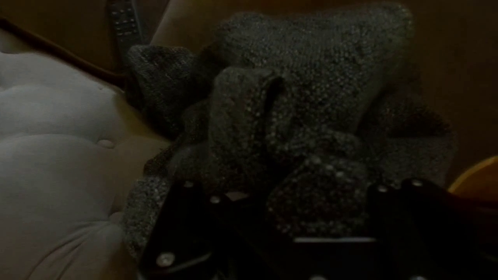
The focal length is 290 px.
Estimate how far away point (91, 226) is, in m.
0.278
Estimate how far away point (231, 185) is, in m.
0.128
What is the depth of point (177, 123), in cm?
43.1
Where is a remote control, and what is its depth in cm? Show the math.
Position in the image: (125, 24)
Endpoints: (114, 32), (139, 24)
Size in the image = √((139 − 114)² + (32 − 24)²) = 26 px
Actual size ≈ 4.4 cm
Depth = focal length × actual size ÷ size in the image = 290 × 4.4 ÷ 26 = 49.1 cm
